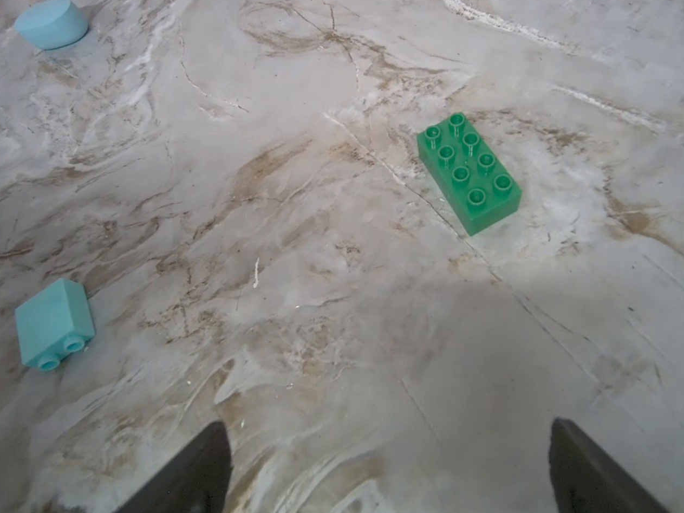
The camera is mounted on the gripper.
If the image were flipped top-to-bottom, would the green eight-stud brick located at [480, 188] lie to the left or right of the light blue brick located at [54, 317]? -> right
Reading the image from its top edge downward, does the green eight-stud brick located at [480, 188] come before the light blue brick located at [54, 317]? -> yes
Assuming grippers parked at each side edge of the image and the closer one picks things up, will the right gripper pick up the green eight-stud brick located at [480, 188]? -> yes
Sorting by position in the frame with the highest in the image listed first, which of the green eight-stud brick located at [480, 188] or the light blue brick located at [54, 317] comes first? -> the green eight-stud brick
